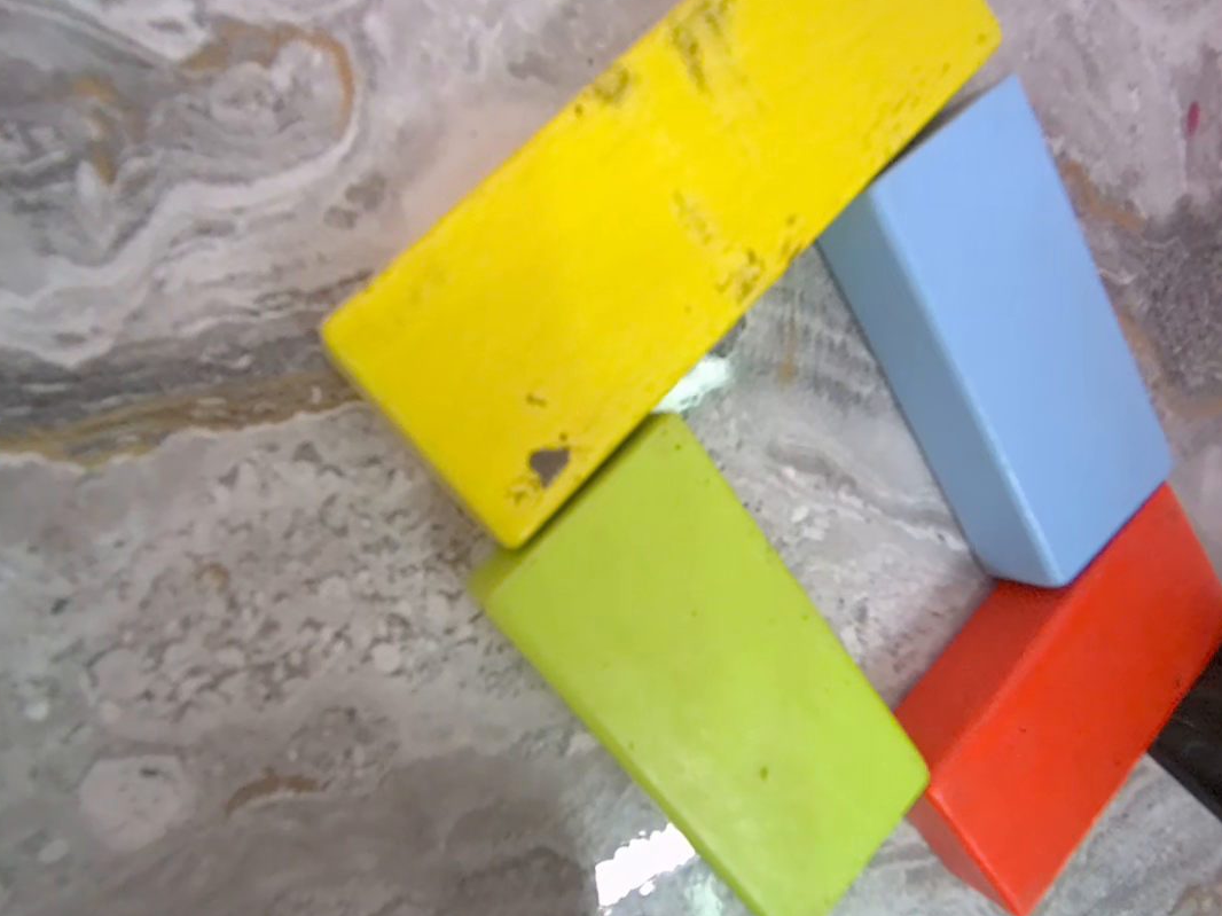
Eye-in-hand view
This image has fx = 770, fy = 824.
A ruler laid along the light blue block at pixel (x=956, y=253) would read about 6.0 centimeters.
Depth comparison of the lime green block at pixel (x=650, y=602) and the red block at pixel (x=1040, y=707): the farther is the red block.
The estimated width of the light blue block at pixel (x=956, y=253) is 3.2 centimeters.
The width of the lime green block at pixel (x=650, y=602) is 2.9 centimeters.
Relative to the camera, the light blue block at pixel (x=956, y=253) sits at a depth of 10.0 centimeters.
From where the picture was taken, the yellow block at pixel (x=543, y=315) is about 8.2 centimeters away.
